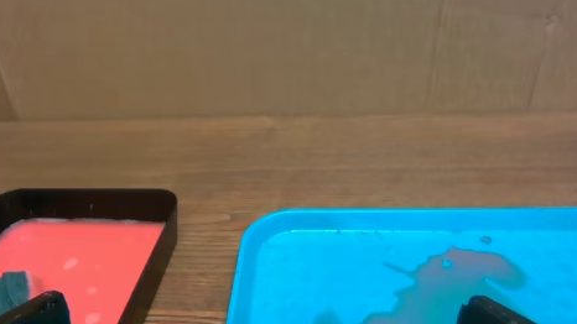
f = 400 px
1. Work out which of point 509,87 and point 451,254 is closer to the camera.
point 451,254
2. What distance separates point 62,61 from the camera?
613 mm
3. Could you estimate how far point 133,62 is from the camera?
608 mm
